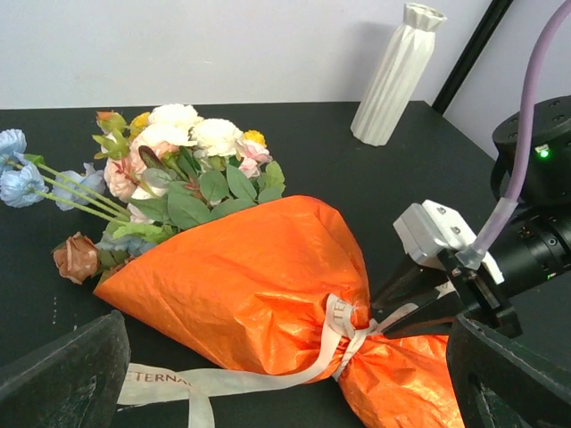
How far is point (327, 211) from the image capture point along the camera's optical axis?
0.420 meters

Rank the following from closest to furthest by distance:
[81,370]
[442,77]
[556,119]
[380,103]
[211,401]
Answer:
[81,370], [556,119], [211,401], [380,103], [442,77]

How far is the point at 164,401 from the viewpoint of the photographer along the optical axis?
1.010 ft

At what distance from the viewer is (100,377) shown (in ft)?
0.272

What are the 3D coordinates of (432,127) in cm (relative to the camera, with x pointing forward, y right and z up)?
(81.6, 33.8, 20.8)

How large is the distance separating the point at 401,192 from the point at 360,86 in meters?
0.314

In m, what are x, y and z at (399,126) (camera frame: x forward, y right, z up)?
(0.782, 0.250, 0.203)

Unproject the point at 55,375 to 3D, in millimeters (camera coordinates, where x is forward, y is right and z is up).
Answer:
(67, -45, -31)

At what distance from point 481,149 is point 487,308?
0.656m

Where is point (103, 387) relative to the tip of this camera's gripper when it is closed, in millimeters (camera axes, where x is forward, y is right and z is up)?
(-12, -45, -8)

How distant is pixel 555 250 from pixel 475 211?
40.1 centimetres

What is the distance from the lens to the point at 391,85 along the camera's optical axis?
610mm

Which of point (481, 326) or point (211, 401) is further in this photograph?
point (211, 401)

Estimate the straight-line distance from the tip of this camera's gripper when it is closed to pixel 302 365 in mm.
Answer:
236

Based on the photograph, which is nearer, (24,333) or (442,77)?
(24,333)

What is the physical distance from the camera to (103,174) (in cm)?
41.1

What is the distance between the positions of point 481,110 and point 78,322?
93.0 centimetres

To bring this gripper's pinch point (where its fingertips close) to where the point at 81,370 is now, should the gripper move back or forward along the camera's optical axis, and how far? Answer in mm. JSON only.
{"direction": "back", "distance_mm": 20}

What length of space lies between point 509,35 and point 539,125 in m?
0.712

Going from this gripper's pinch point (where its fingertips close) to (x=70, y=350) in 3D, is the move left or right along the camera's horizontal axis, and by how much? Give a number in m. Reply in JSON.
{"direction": "left", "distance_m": 0.045}

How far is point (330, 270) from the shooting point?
36.4 cm

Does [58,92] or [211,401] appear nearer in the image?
[211,401]

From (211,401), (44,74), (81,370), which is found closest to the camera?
(81,370)

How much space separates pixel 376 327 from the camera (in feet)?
1.131

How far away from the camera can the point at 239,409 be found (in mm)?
318

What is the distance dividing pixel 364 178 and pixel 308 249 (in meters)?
0.288

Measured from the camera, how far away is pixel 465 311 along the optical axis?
0.839 ft
